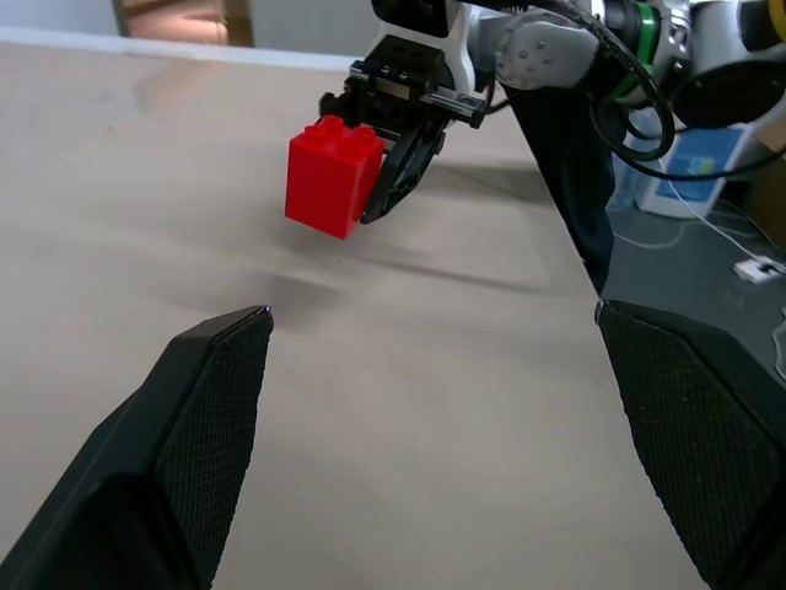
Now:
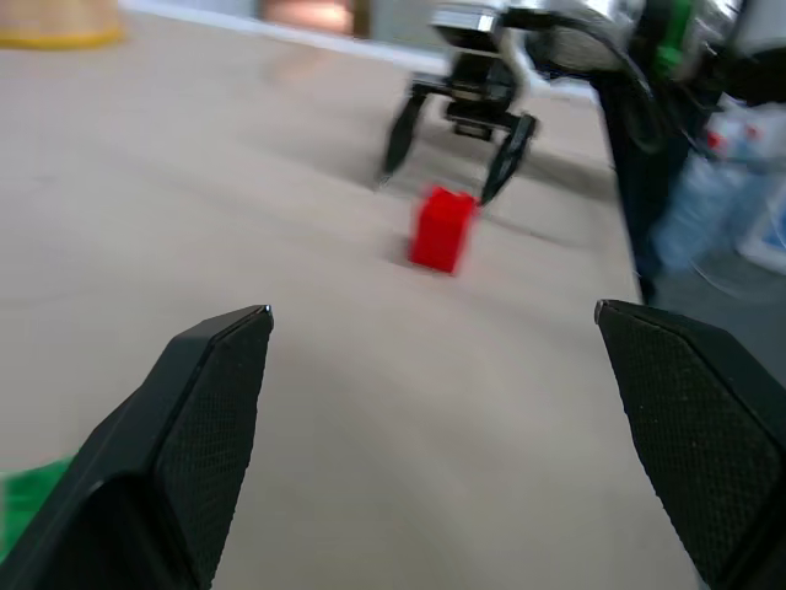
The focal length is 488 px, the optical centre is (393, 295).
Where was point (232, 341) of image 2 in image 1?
on the gripper
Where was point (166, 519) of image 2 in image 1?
on the gripper
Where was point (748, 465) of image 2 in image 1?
on the gripper
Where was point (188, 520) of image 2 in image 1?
on the gripper
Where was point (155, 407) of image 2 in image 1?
on the gripper
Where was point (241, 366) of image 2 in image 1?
on the gripper
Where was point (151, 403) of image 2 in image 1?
on the gripper
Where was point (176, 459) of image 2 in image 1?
on the gripper
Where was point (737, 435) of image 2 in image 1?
on the gripper
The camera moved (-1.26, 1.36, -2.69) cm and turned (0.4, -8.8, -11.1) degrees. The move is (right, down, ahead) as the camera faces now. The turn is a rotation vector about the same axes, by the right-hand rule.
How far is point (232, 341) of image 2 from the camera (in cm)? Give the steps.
Match in image 1: it moves with the camera, so can't triangulate
Depth ≈ 8.0 cm
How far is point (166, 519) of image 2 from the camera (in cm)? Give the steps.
Match in image 1: it moves with the camera, so can't triangulate
Depth ≈ 5.9 cm
